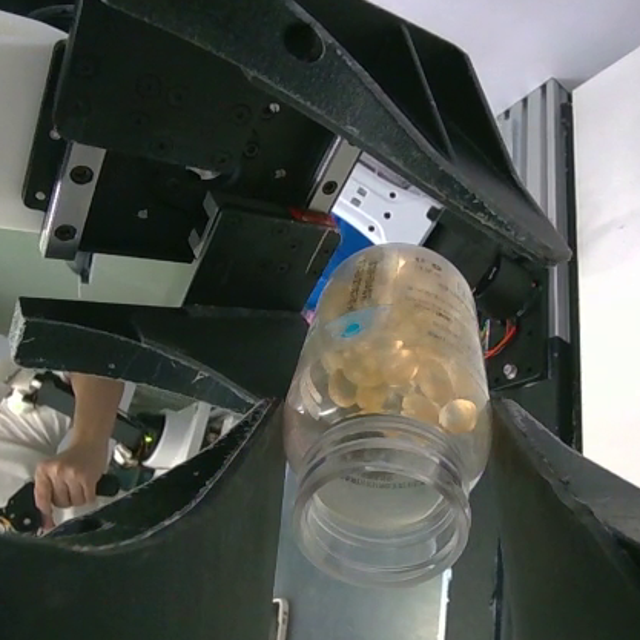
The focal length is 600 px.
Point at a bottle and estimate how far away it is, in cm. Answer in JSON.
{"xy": [387, 419], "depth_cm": 11.9}
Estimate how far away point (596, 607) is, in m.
0.065
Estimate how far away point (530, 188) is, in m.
0.685
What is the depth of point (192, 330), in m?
0.198
